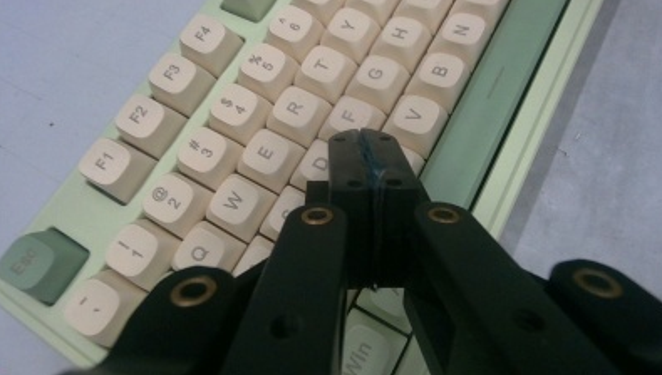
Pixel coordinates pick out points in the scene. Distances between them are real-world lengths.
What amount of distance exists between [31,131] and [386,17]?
18.3 cm

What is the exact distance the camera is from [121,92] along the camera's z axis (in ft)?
0.60

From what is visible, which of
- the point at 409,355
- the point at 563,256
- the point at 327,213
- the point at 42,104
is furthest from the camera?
the point at 42,104

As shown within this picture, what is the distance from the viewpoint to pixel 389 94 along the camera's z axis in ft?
0.40

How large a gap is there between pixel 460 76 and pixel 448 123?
0.02 m

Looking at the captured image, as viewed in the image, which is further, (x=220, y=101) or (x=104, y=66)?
(x=104, y=66)

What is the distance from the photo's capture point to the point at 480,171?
0.11m

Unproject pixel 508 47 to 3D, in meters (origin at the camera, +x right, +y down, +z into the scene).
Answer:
(0.060, -0.047, 0.121)

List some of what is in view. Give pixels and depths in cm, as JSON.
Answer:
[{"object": "keyboard", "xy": [262, 109], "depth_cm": 12.6}]

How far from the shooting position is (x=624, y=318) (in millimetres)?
53

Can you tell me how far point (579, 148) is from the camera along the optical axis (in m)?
0.13

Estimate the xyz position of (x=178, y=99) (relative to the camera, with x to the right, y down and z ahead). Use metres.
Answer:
(-0.054, -0.031, 0.129)

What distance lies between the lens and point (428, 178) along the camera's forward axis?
11.1 centimetres

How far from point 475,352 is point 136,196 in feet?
0.38

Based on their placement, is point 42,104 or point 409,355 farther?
point 42,104

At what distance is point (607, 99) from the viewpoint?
137mm

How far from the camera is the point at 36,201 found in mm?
170
